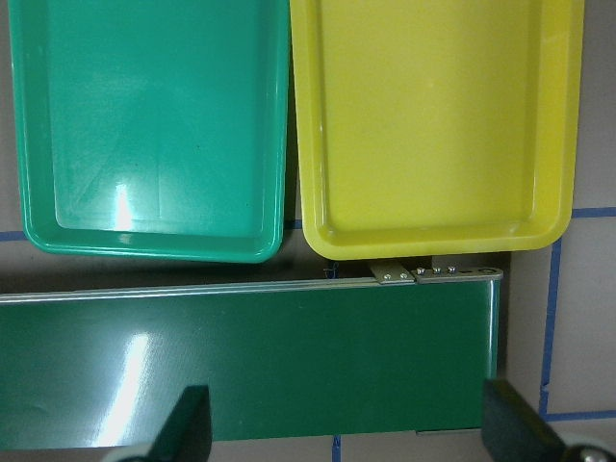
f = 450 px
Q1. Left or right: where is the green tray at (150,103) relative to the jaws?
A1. left

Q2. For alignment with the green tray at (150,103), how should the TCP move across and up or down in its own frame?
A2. left 16.7 cm, up 15.0 cm

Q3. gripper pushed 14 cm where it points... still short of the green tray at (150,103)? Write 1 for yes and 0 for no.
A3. 1

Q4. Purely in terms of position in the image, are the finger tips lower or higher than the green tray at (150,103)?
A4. lower

